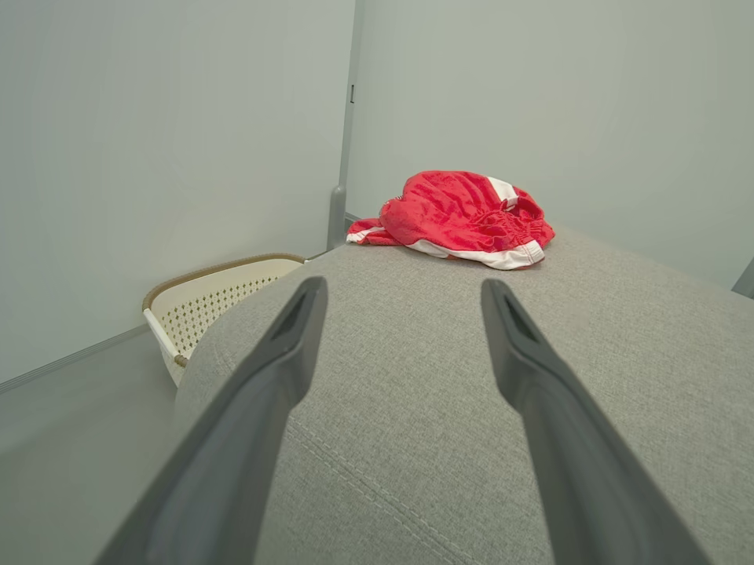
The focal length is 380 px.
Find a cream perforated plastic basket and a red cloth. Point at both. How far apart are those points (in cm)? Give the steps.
Cream perforated plastic basket: pixel (187, 300), depth ≈ 67.7 cm
Red cloth: pixel (463, 214), depth ≈ 49.2 cm
Gap in the image plane ≈ 47.0 cm
Depth gap = 67.7 − 49.2 = 18.5 cm
Distance = √(gap in the image plane² + depth gap²) = √(47.0² + 18.5²) = 50.5 cm
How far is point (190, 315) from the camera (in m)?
0.69
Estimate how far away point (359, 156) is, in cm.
106.9
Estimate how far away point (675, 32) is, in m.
0.63
